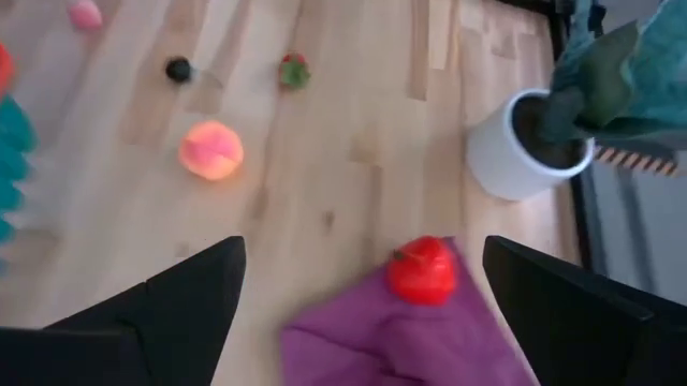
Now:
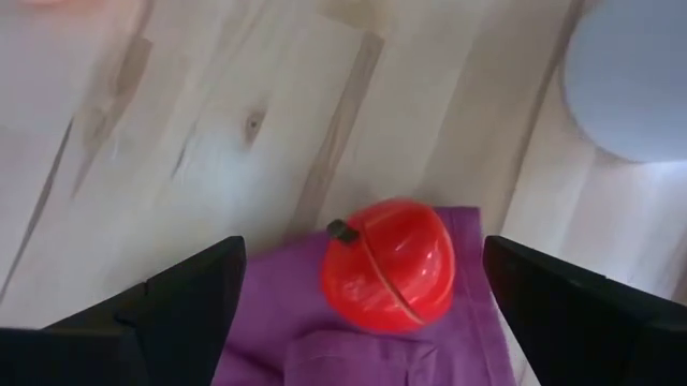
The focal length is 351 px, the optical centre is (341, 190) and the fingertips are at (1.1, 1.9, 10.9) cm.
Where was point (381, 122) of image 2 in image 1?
[391, 206]
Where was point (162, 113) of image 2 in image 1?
[281, 223]
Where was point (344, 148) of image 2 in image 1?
[377, 223]
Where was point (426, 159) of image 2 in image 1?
[418, 219]
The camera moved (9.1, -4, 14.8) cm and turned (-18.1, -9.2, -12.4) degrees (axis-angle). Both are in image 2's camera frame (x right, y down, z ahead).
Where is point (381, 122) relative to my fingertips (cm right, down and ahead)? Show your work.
In image 1: (391, 206)
Lens distortion: small
Corrected for the turn = (391, 206) rotated by (18.1, 9.2, 12.4) degrees = (461, 110)
Shift in x = 461 − 381 = 80 px
Pixels from centre = 461 − 341 = 120 px
Depth = (focal length × move right − pixels from centre × move ahead) ÷ shift = (351 × 9.1 − 120 × 14.8) ÷ 80 = (3194.1 − 1776) ÷ 80 = 1418.1 ÷ 80 = 17.7 cm
Right of the camera = (x − centre x) × depth ÷ focal length = (381 − 341) × 17.7 ÷ 351 = 2.0 cm
Down from the camera = (y − centre y) × depth ÷ focal length = (122 − 190) × 17.7 ÷ 351 = -3.4 cm
From the fingertips = (right, down, depth) − fingertips = (2.0, -3.4, 17.7) − (1.1, 1.9, 10.9) = (0.9, -5.3, 6.8) cm
Between the fingers? no
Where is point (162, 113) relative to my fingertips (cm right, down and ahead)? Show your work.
In image 1: (281, 223)
Lens distortion: small
Corrected for the turn = (281, 223) rotated by (18.1, 9.2, 12.4) degrees = (344, 104)
Shift in x = 344 − 162 = 182 px
Pixels from centre = 344 − 341 = 3 px
Depth = (focal length × move right − pixels from centre × move ahead) ÷ shift = (351 × 9.1 − 3 × 14.8) ÷ 182 = (3194.1 − 44.4) ÷ 182 = 3149.7 ÷ 182 = 17.3 cm
Right of the camera = (x − centre x) × depth ÷ focal length = (162 − 341) × 17.3 ÷ 351 = -8.8 cm
Down from the camera = (y − centre y) × depth ÷ focal length = (113 − 190) × 17.3 ÷ 351 = -3.8 cm
From the fingertips = (right, down, depth) − fingertips = (-8.8, -3.8, 17.3) − (1.1, 1.9, 10.9) = (-9.9, -5.7, 6.4) cm
Between the fingers? no
